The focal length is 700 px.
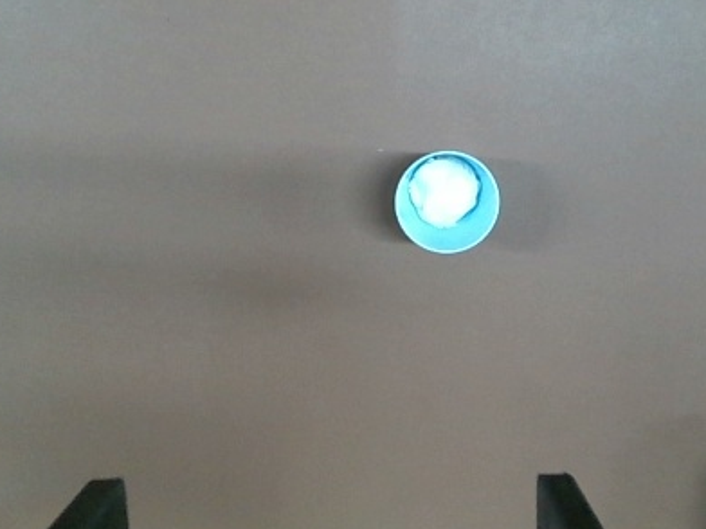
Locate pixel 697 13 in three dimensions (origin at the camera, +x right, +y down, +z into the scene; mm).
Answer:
(272, -198, 528)

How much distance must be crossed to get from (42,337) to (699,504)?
0.63m

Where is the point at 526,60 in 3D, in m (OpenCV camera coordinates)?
(0.140, -0.165, 0.550)

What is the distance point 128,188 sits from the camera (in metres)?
0.61

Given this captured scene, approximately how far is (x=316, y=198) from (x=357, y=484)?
275 mm

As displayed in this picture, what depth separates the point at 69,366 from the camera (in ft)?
2.17

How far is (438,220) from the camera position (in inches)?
22.41

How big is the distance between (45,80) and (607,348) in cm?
53.6

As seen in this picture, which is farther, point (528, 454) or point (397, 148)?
point (528, 454)

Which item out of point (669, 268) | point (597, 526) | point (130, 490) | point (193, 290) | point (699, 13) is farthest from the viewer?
point (130, 490)

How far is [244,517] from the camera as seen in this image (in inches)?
27.03

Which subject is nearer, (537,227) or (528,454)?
(537,227)

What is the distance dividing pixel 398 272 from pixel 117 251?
0.25 metres

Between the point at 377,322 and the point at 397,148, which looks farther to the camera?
the point at 377,322

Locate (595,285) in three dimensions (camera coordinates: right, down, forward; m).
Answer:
(0.209, 0.018, 0.594)

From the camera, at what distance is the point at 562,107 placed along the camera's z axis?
1.830 feet

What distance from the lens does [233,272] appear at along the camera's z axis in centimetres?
62.2

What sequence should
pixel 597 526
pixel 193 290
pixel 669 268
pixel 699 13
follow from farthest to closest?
pixel 193 290 → pixel 669 268 → pixel 699 13 → pixel 597 526

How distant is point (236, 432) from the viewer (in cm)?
66.3

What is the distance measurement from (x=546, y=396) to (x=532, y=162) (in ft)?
0.69

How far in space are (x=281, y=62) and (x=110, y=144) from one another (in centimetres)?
16.5

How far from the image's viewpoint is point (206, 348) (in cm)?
64.3

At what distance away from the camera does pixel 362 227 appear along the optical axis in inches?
23.65
